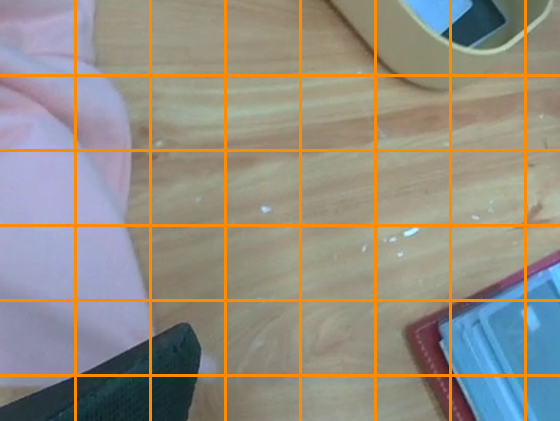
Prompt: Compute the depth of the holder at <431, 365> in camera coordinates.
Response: 27.0 centimetres.

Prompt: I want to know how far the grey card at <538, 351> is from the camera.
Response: 27.1 centimetres.

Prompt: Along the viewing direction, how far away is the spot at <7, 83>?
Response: 23.7 centimetres.

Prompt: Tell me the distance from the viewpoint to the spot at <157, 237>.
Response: 26.5 centimetres.

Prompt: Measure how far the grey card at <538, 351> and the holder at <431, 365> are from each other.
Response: 5.1 centimetres.

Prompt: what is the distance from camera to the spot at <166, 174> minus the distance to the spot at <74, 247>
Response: 5.9 centimetres.

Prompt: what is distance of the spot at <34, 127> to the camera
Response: 23.1 centimetres.

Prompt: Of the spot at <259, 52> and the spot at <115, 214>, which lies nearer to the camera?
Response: The spot at <115, 214>.

